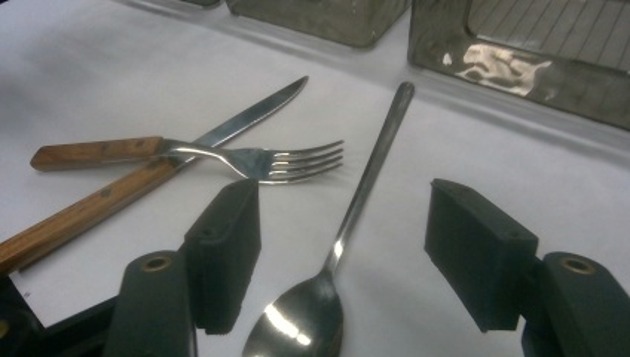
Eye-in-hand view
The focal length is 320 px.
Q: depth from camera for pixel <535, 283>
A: 6.6 centimeters
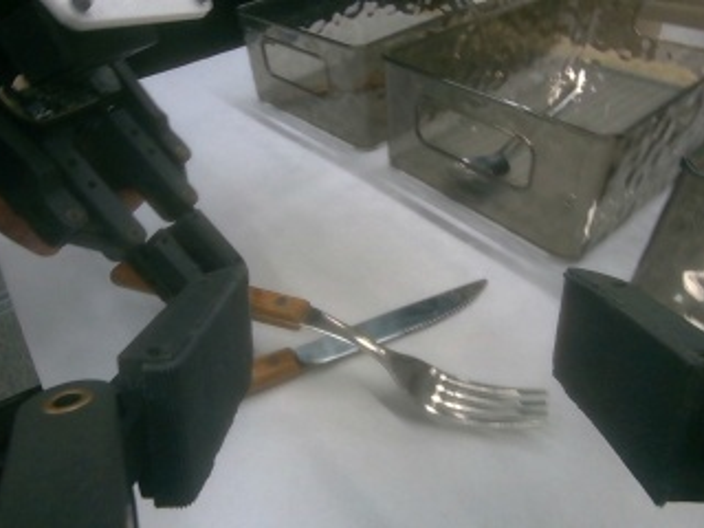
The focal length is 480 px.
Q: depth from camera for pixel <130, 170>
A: 21.2 centimeters
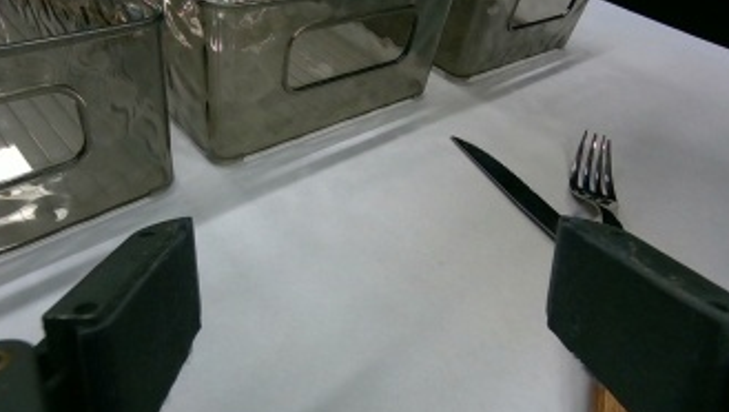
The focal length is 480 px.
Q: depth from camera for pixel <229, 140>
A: 21.3 centimeters
